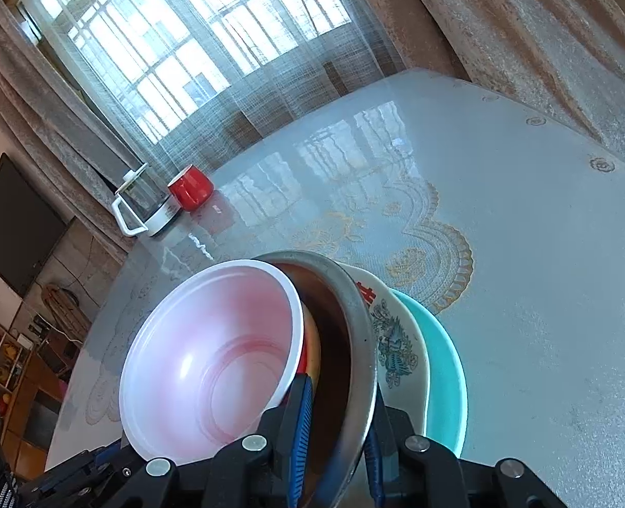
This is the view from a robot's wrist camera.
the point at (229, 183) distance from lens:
70.0cm
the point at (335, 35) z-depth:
89.7cm
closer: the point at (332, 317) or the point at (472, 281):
The point at (332, 317)
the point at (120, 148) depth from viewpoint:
104.2cm
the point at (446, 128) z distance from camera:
37.5cm
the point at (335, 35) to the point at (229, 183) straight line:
67.5cm
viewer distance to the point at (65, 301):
155.1cm
